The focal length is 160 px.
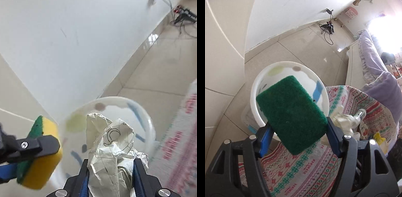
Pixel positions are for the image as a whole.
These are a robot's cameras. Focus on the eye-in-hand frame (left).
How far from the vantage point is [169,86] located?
638 mm

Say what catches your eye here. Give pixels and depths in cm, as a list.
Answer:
- crumpled paper wad (112, 161): 10.3 cm

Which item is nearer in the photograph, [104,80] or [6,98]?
[6,98]

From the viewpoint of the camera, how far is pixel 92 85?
0.637 metres

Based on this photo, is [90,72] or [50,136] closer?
[50,136]

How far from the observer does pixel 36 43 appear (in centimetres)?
42.7

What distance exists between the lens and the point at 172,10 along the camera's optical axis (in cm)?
127.4

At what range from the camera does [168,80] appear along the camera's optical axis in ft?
2.193

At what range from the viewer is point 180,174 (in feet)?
0.409

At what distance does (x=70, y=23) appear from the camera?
504 mm

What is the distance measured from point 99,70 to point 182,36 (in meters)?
0.713

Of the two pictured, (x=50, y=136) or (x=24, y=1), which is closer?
(x=50, y=136)

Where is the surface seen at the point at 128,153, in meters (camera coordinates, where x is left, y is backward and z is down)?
(-0.023, -0.118, 0.043)

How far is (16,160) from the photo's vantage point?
10.6cm

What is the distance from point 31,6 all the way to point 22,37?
4.05 inches

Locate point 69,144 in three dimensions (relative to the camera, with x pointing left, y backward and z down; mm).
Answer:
(55, -280, 84)

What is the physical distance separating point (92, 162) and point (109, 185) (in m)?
0.021

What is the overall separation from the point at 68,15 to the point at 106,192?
0.549 metres
